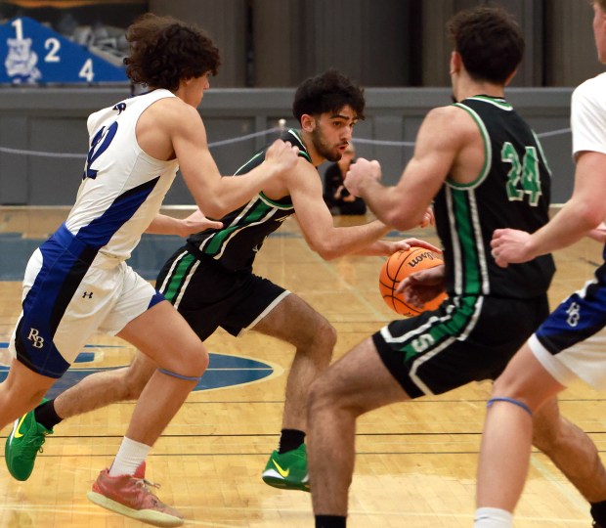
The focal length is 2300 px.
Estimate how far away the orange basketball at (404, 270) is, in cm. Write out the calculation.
Edge pixels: (412, 247), (412, 316)
Real size ≈ 30.0 cm
Size in the image = 316 - 247 = 69 px
Distance = focal length × real size / size in the image = 2300 × 30.0 / 69 = 1000.0 cm
